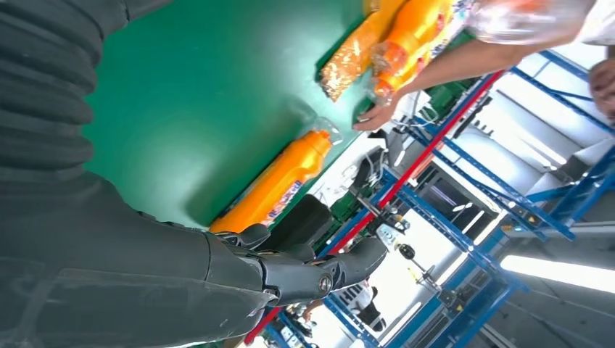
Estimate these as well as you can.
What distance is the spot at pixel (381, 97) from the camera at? around 618mm
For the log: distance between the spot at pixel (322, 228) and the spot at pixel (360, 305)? around 2775mm
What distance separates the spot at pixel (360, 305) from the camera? around 3377mm
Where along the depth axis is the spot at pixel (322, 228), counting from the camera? around 952mm
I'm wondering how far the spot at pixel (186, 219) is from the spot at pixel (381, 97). around 426mm
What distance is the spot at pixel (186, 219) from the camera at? around 497mm
